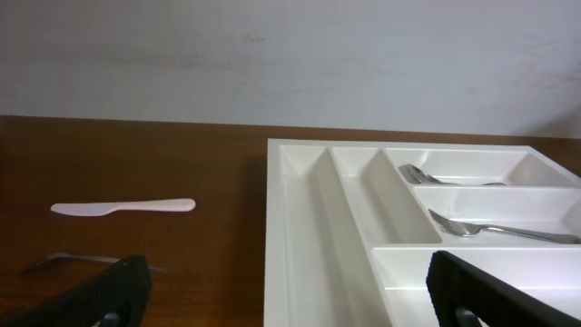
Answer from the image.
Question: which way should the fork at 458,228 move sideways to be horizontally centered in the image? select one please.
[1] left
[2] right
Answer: 1

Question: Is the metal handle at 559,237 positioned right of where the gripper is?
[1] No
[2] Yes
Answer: 2

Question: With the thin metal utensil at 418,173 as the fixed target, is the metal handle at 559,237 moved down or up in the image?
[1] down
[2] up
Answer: 2

